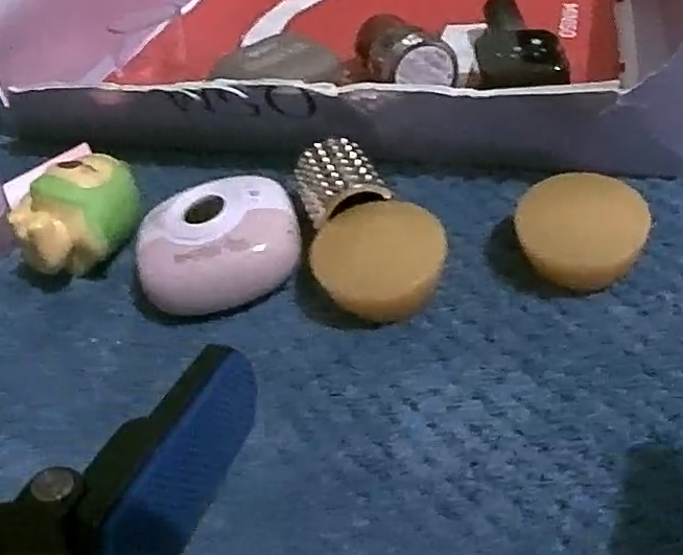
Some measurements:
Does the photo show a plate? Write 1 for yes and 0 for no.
0
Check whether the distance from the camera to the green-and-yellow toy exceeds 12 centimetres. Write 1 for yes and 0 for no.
1
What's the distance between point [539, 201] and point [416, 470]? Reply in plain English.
Around 8.3 centimetres.
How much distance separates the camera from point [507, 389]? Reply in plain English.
15.2 centimetres from the camera.
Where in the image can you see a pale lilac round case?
[218, 247]
